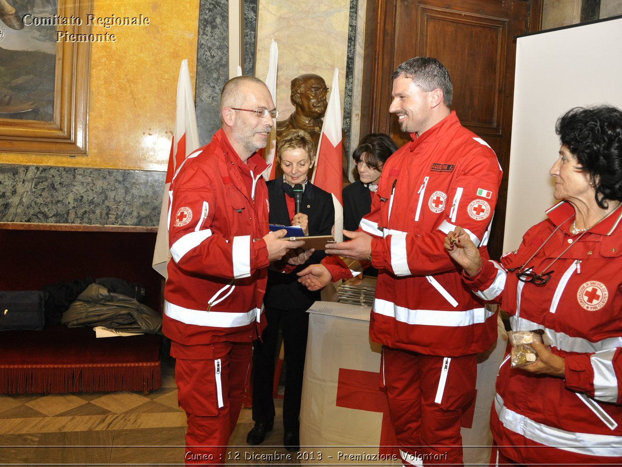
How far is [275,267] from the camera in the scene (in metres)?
2.50

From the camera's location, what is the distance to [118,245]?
4329mm

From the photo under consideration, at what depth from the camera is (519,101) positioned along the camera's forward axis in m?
3.92

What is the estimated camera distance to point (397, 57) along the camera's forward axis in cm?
452

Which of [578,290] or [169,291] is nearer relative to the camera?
[578,290]

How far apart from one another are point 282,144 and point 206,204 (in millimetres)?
1290

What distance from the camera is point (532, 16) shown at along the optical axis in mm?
4873

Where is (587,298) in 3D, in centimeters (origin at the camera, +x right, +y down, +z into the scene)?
(76, 18, 136)

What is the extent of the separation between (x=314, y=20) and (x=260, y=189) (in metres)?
2.72

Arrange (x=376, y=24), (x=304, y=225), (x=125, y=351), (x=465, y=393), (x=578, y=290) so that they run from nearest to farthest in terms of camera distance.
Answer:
(x=578, y=290) < (x=465, y=393) < (x=304, y=225) < (x=125, y=351) < (x=376, y=24)

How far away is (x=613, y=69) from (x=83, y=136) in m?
3.92

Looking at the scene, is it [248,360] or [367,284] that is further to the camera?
[367,284]

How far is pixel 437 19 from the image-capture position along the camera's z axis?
4635 mm

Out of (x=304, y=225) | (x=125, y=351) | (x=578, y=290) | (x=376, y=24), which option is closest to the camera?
(x=578, y=290)

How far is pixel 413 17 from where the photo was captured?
4567 mm

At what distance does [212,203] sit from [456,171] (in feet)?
3.07

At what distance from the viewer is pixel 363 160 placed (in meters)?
3.23

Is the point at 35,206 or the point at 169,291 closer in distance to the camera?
the point at 169,291

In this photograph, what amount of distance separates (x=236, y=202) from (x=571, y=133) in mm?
1221

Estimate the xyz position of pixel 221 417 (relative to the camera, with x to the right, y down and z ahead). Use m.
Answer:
(-0.35, 0.73, 1.98)

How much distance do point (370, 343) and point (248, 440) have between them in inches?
40.6

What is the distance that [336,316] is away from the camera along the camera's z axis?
103 inches

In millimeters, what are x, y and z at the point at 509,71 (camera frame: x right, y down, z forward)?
(1937, -1573, 4801)
